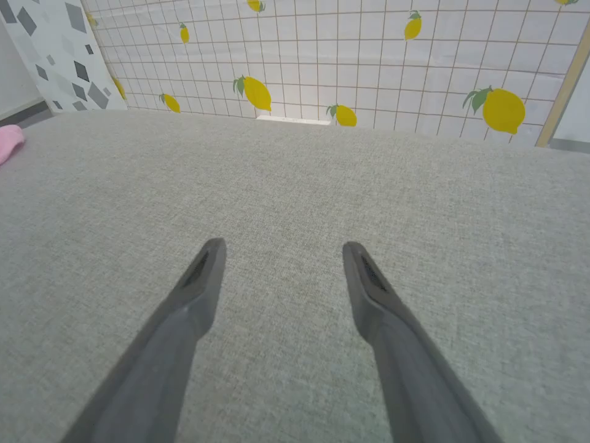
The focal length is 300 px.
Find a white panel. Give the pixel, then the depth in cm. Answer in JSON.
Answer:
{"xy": [58, 49], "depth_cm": 102.2}

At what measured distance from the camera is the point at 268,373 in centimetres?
11.8

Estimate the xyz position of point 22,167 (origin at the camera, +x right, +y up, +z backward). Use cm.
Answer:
(-27.5, 5.4, -28.2)

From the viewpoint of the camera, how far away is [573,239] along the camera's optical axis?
0.529 ft

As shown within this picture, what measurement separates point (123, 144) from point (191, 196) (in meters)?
0.146

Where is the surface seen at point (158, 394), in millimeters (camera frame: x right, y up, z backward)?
(-28, -36, -60)

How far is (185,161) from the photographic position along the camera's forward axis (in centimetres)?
25.7

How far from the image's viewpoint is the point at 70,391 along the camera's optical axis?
0.115 metres

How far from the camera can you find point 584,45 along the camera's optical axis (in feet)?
1.753

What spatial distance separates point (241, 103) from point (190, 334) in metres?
0.906

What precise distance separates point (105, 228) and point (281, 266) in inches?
4.90

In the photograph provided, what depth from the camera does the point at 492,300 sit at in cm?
13.7

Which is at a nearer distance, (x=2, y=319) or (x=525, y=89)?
(x=2, y=319)

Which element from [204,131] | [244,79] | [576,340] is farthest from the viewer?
[244,79]

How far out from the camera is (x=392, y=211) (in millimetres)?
186

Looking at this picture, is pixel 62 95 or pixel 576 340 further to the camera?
pixel 62 95

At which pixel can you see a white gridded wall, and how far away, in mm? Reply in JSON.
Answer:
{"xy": [370, 61], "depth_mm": 689}

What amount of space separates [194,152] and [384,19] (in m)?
0.571

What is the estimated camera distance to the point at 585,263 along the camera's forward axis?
0.489ft
